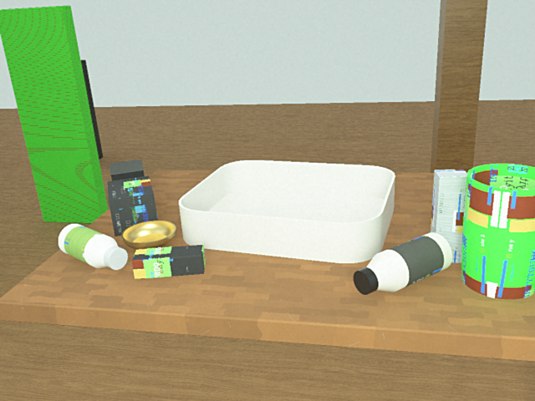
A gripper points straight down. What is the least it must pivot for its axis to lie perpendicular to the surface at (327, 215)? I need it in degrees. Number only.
0
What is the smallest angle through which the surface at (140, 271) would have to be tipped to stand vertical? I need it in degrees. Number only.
0
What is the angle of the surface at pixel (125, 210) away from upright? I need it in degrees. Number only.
0
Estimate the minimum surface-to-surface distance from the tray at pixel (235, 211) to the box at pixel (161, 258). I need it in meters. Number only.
0.04
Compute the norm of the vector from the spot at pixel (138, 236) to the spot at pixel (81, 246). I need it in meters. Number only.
0.11
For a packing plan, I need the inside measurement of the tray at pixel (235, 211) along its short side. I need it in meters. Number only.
0.24
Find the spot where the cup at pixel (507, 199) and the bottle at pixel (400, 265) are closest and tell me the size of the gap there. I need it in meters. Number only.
0.01
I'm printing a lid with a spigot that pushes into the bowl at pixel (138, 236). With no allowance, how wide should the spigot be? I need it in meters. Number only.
0.08
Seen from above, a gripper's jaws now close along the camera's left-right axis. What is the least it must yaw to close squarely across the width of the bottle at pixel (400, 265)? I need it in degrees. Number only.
59
